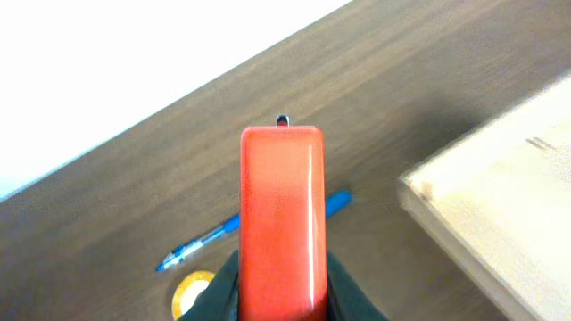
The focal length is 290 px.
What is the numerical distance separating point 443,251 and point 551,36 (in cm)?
29.4

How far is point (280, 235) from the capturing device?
0.07 meters

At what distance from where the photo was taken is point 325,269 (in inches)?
2.86

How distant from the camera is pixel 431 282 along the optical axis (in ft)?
0.85

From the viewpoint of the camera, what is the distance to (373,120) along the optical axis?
345 millimetres

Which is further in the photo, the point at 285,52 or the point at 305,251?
the point at 285,52

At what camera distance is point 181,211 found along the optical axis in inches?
13.88

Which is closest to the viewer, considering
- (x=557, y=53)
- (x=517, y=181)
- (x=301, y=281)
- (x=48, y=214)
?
(x=301, y=281)

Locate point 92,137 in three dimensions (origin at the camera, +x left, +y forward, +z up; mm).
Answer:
(285, 423, 35)

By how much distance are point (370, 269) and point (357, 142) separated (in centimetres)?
14.0

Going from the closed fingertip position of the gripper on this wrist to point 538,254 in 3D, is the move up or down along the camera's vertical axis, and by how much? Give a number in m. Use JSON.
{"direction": "down", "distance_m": 0.025}

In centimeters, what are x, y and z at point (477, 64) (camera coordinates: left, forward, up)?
(-23.1, 34.5, 11.6)

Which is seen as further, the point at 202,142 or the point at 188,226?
the point at 202,142

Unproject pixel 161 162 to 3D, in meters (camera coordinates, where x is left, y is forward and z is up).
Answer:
(0.169, 0.393, -0.002)

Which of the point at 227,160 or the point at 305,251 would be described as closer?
the point at 305,251

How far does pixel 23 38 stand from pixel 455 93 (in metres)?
0.49

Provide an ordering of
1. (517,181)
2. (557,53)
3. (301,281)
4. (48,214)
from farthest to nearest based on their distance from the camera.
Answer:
(48,214) → (557,53) → (517,181) → (301,281)

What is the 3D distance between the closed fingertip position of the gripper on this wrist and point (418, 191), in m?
0.14

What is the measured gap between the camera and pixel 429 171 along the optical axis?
0.650 ft

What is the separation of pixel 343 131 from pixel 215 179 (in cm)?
16.8

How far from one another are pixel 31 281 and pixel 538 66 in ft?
2.16

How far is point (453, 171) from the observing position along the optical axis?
0.21 m

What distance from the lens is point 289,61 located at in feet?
1.38

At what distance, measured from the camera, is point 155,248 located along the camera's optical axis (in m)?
0.34

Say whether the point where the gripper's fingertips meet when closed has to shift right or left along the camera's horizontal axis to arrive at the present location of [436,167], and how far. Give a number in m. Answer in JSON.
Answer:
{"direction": "right", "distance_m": 0.105}

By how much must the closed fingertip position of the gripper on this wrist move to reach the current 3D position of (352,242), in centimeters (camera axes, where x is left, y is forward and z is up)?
(-6.8, 19.5, -4.8)

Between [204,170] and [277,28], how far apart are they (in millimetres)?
237
